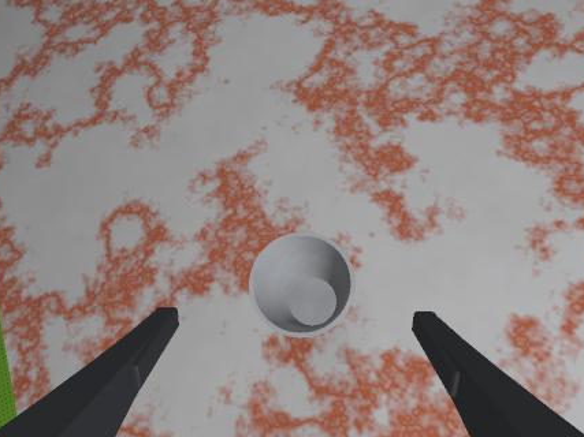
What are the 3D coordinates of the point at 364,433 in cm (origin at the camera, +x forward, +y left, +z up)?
(26.4, -5.9, -17.7)

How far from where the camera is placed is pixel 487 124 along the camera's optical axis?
13.89 inches

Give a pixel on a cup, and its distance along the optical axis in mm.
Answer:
(302, 284), 313 mm

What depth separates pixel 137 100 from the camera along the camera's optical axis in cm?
43.3

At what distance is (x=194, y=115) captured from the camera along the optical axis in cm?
41.1

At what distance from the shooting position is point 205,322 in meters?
0.32

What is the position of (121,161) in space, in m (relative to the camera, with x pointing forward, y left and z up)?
(0.401, 0.201, 0.065)

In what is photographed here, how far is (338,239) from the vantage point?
32.9 cm

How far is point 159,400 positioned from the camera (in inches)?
11.64

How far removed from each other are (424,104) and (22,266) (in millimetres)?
472

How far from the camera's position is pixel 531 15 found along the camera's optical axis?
39.5 cm

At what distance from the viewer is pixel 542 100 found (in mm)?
354
